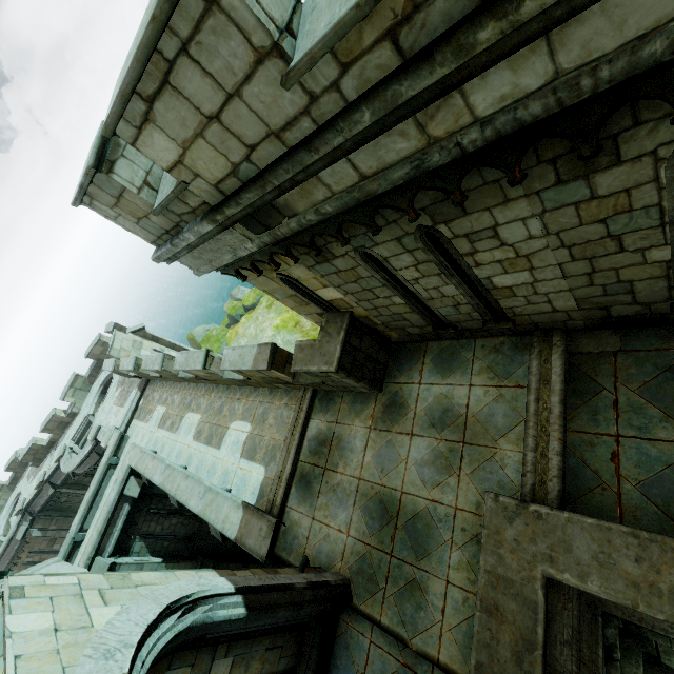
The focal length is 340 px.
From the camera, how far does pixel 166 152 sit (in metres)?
3.50

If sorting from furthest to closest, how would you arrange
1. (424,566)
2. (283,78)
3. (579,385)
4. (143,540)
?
(143,540) > (424,566) > (579,385) > (283,78)

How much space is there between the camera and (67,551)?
49.8 feet

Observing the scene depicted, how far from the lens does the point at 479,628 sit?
399 cm

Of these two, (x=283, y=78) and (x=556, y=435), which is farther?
(x=556, y=435)

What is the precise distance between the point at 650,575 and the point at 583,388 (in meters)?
2.29

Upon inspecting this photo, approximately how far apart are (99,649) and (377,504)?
14.4 ft

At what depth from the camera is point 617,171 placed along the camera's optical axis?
2.76 metres

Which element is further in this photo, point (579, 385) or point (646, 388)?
point (579, 385)

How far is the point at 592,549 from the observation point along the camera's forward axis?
3.63m

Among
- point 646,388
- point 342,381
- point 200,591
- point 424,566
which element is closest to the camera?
point 200,591

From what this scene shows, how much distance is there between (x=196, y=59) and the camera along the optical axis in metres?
2.54

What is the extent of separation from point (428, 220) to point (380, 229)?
1.88 feet

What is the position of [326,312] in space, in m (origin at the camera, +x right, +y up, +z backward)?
(-0.20, 0.51, -6.90)

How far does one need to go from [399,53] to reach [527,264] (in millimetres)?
2853

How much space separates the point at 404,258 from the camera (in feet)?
15.0

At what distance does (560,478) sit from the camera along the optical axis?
450 cm

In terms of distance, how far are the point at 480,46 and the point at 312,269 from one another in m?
3.75

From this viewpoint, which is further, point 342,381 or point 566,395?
point 342,381

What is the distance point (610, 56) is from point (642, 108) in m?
0.67

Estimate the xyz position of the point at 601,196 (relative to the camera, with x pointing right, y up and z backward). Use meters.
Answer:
(2.37, 1.26, -3.02)

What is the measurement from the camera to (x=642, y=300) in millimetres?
4164

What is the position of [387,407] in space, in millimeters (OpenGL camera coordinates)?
(1030, -1443, -6941)
